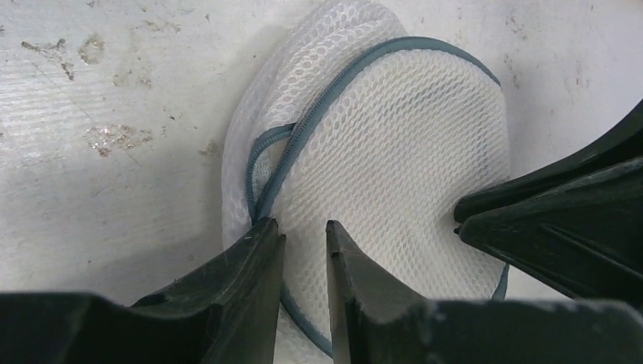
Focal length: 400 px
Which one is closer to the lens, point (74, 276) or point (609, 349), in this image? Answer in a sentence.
When point (74, 276) and point (609, 349) are compared by distance to the camera, the closer is point (609, 349).
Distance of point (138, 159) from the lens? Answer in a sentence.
The camera is separated from point (138, 159) by 149 mm.
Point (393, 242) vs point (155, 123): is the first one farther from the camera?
yes
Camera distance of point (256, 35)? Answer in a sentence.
Along the camera's viewing axis, point (256, 35) is 175 mm out.
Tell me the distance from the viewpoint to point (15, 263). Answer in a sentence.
The depth at point (15, 263) is 128 mm.
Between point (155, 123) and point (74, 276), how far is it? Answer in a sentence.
Point (74, 276) and point (155, 123) sit about 63 mm from each other.
